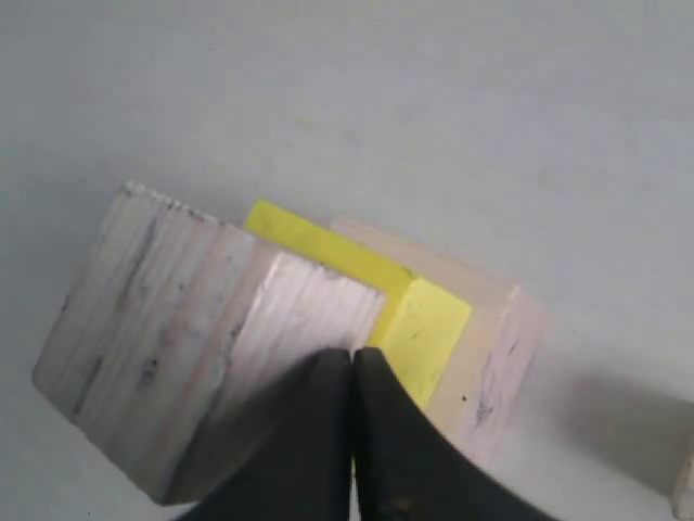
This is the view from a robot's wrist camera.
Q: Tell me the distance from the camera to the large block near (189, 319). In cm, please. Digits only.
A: 10.1
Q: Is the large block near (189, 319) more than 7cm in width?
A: No.
